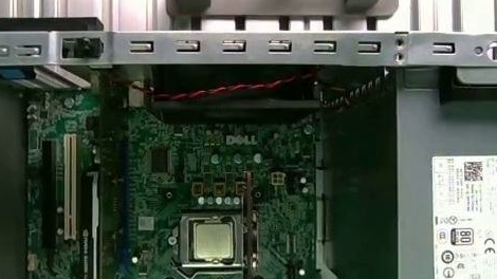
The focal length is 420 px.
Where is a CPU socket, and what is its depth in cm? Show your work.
Location: (210, 236)
Opposite edges: (209, 212), (209, 268)
Size in pixels = 268 − 212 = 56 px
Real size ≈ 4.7 cm
Depth = focal length × real size / size in pixels = 420 × 4.7 / 56 = 35.2 cm
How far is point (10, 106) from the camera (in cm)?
32.6
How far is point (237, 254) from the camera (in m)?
0.351
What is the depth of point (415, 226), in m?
0.217
